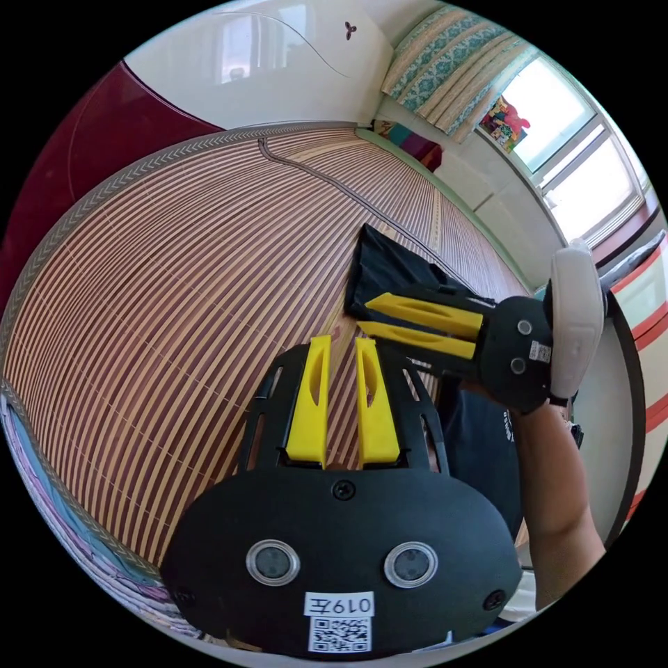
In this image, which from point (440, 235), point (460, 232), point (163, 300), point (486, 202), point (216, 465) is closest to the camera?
point (216, 465)

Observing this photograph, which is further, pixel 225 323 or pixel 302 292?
pixel 302 292

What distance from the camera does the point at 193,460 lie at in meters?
0.156

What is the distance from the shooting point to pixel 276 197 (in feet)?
1.102

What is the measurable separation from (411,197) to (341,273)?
610mm

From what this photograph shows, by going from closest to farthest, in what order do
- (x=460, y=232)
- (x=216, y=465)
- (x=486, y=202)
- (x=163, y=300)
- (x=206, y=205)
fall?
(x=216, y=465), (x=163, y=300), (x=206, y=205), (x=460, y=232), (x=486, y=202)

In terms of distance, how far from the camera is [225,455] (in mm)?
175

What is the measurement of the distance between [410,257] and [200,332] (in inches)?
18.13

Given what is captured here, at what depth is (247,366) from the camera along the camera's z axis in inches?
8.70

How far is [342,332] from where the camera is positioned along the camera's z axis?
0.296 m

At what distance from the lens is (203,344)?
0.204 m

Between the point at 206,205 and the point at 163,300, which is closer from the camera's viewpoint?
the point at 163,300

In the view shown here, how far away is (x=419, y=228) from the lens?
546 millimetres

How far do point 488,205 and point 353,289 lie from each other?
5.731 ft

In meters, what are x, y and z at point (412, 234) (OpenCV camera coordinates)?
(0.224, -0.314, 0.509)

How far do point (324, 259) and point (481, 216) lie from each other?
1745 millimetres

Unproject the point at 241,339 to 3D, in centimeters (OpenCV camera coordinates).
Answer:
(-11.9, -0.1, 22.8)

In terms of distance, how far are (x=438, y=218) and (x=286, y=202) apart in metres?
0.664

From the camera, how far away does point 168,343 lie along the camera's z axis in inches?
7.17

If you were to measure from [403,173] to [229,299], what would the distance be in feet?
3.425

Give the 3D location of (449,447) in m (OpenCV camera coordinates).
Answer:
(0.197, 0.187, 0.280)

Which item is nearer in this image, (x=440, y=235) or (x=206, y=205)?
(x=206, y=205)

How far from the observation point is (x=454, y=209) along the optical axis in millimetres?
886
